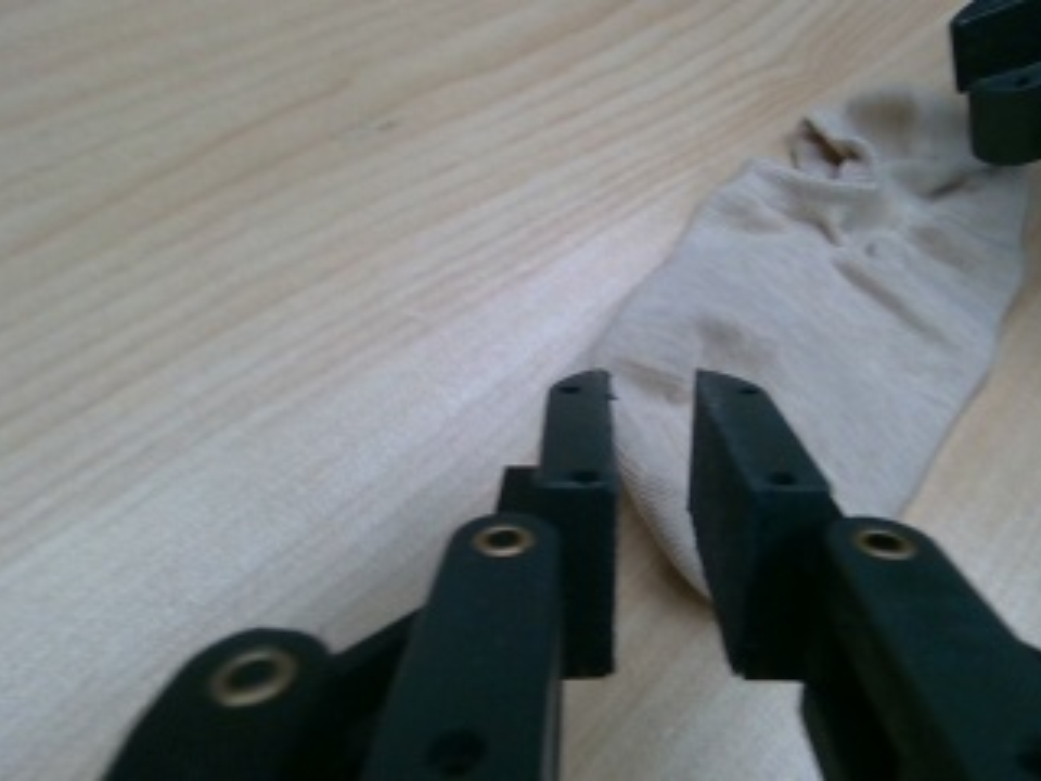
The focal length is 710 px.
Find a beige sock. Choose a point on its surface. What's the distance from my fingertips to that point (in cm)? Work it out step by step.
Where the fingertips would meet: pixel (642, 438), depth ~ 11.4 cm
Beige sock: pixel (834, 284), depth ~ 18.5 cm
Forward = object depth - fingertip depth = 18.5 - 11.4 = 7.1 cm
Right of the fingertips ~ 5.6 cm
Down from the fingertips ~ -3.5 cm
Distance = sqrt(forward**2 + right**2 + down**2) = sqrt(7.1**2 + 5.6**2 + (-3.5)**2) = 9.7 cm
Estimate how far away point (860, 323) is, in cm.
18.0
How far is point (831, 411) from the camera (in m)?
0.163
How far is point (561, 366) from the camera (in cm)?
16.2
